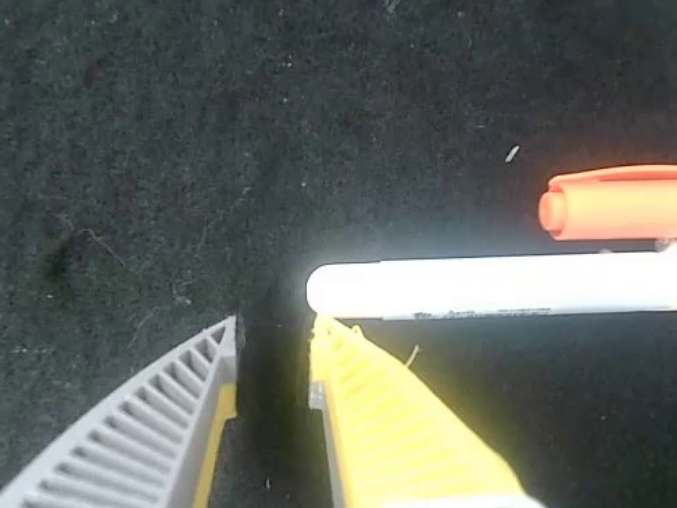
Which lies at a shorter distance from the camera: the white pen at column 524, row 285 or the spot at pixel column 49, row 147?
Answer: The white pen at column 524, row 285 is nearer.
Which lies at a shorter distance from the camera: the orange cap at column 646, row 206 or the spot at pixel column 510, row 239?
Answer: The orange cap at column 646, row 206 is nearer.
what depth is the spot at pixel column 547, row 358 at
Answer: Looks like 15.6 cm.
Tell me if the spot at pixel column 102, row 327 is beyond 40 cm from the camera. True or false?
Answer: false
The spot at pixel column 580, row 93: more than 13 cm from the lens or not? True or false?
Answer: true
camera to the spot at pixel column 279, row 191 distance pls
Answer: Roughly 16.6 cm.
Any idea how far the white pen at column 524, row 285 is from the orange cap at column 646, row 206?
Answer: Close to 3.1 cm.
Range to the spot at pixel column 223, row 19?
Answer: 17.4 cm.
